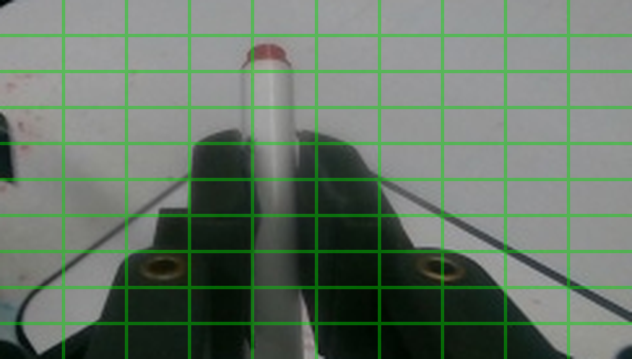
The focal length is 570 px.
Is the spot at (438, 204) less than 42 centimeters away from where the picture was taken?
yep
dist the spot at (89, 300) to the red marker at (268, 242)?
16.6 centimeters
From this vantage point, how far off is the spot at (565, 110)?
28.6 centimeters
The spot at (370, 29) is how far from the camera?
35.1 centimeters
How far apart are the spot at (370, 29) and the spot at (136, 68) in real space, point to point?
14.9 centimeters
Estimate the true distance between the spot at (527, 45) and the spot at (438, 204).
12.4 centimeters
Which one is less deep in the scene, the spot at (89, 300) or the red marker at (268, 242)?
the red marker at (268, 242)
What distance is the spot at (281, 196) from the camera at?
9.6 centimeters
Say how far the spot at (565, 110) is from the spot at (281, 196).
22.8 centimeters
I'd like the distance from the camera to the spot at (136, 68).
35.1 centimeters
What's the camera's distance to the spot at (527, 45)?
32.3 centimeters
